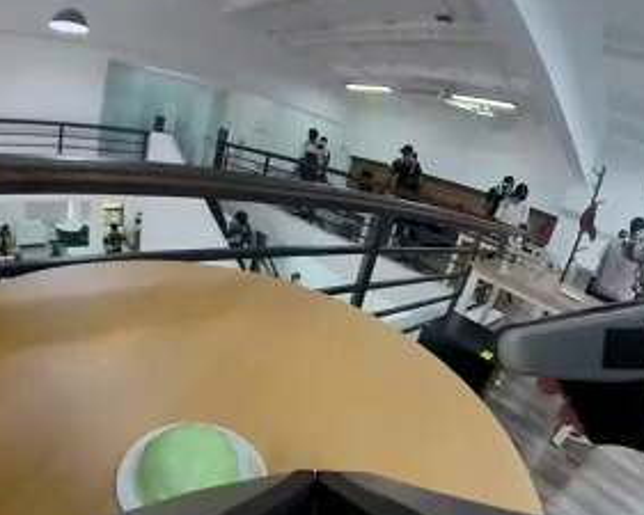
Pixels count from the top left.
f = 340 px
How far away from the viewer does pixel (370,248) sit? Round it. The distance between the lens and pixel (370,248) is 1.48 metres.
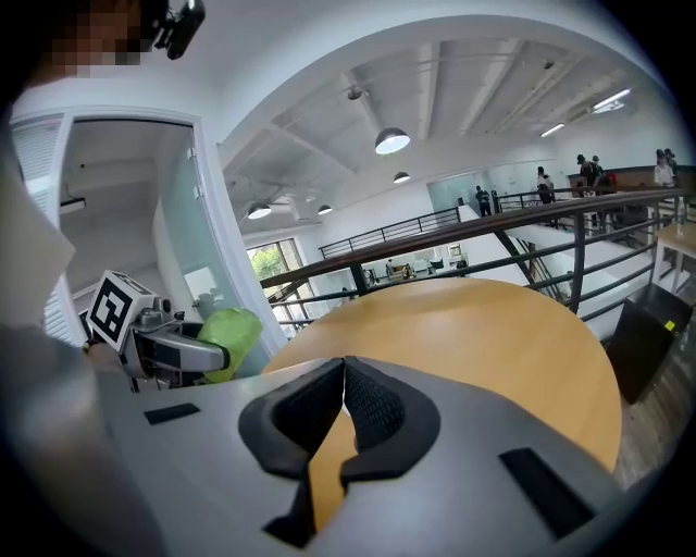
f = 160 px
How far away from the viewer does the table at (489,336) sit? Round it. The distance between the lens and the table at (489,336) is 0.34 metres.
